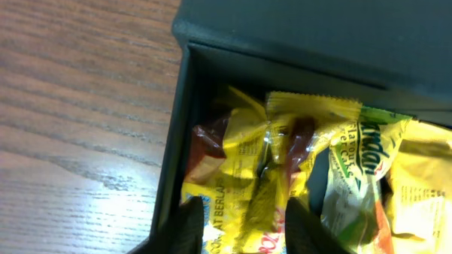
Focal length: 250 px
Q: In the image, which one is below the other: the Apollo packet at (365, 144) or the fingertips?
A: the fingertips
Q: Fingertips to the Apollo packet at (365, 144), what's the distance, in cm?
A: 8.4 centimeters
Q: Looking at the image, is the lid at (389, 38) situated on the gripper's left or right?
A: right
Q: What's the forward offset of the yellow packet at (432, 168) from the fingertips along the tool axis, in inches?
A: 1.9 inches
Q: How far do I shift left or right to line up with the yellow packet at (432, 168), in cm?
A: right by 11.4 centimeters
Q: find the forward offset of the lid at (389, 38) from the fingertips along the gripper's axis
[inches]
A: 1.1 inches
